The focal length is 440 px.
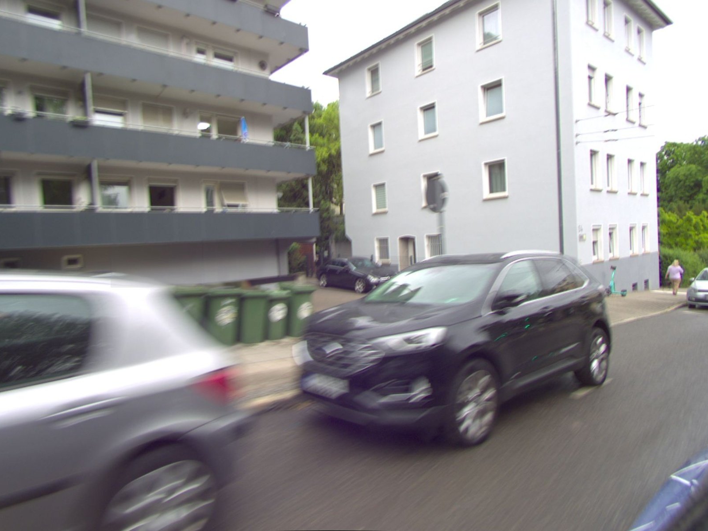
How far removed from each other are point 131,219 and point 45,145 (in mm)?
3230

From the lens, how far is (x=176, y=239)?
52.0 feet

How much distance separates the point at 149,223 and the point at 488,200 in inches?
556

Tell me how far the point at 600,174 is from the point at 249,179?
1496cm

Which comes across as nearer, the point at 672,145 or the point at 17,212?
the point at 17,212

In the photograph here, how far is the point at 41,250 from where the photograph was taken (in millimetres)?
14153

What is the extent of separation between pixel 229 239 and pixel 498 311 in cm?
1460

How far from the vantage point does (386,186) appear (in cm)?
2439

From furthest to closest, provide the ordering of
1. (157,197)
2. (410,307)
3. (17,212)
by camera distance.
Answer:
(157,197), (17,212), (410,307)

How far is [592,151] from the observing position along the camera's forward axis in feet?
59.3

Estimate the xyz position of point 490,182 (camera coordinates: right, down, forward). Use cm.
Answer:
(684, -404, 2249)

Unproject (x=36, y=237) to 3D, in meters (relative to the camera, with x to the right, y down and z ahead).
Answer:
(-9.70, -0.82, 12.96)

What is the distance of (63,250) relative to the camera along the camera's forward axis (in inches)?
574

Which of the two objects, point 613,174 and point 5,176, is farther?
point 613,174

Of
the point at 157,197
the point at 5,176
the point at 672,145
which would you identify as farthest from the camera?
the point at 672,145

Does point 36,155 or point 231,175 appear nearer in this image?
point 36,155

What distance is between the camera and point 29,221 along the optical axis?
42.0ft

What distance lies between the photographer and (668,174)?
237 ft

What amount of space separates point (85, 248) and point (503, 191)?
16.8m

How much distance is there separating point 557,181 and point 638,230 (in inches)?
288

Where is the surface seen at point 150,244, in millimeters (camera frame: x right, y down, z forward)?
(-7833, -756, 16512)

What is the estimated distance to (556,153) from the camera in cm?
1766

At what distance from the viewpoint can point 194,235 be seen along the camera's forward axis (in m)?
16.3
